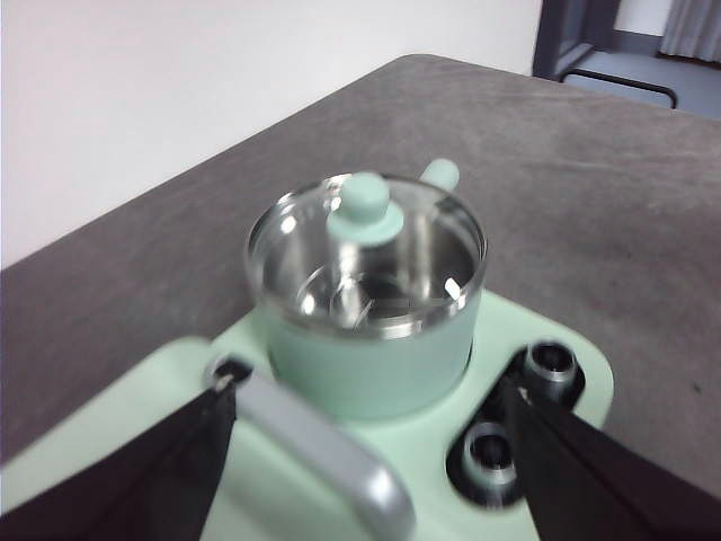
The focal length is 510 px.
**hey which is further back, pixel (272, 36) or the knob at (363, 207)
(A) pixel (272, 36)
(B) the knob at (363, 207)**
A

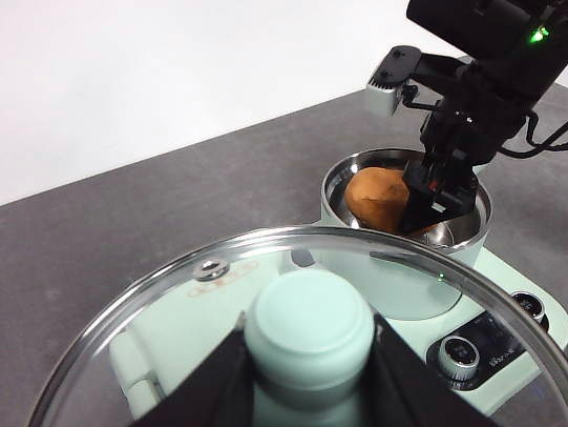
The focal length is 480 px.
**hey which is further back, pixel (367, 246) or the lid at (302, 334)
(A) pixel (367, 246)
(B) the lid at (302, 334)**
A

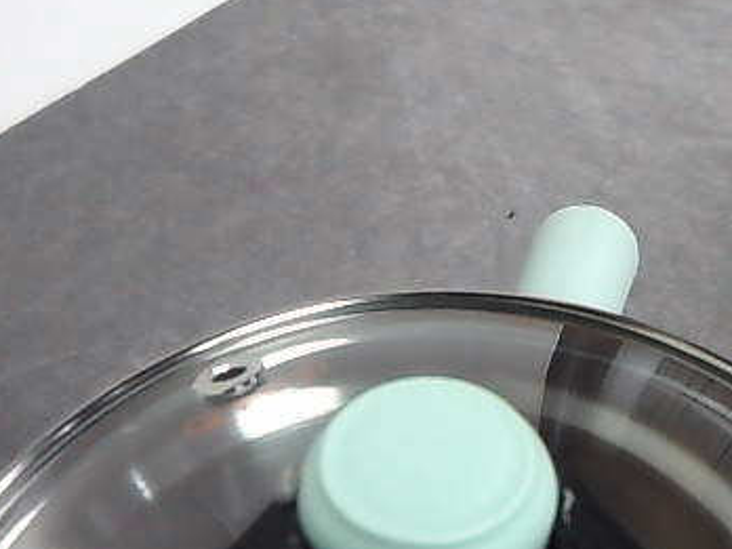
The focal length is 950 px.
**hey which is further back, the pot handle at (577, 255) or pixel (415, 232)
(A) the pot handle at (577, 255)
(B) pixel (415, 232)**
B

